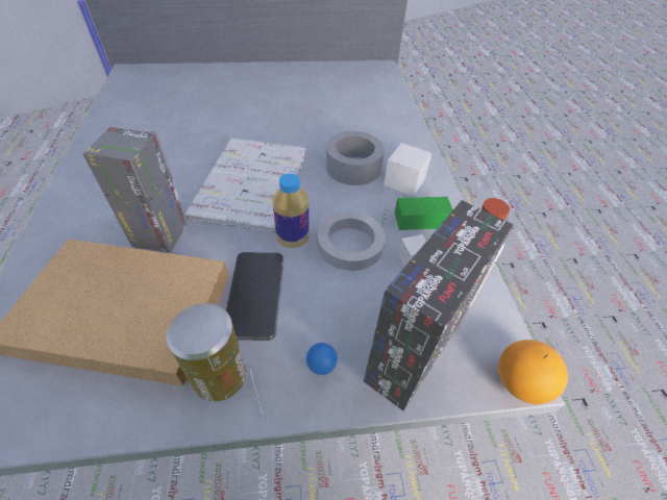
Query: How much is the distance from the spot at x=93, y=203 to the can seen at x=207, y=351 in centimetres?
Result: approx. 46.5 cm
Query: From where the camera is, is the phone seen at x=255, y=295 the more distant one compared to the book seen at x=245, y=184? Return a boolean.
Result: false
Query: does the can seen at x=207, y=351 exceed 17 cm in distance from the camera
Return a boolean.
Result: true
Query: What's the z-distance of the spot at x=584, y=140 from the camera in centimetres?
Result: approx. 241.9 cm
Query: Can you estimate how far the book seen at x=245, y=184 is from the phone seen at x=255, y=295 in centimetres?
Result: approx. 24.6 cm
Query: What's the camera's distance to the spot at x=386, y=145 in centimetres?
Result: approx. 84.4 cm
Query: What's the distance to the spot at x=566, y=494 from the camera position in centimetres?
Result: approx. 116.0 cm
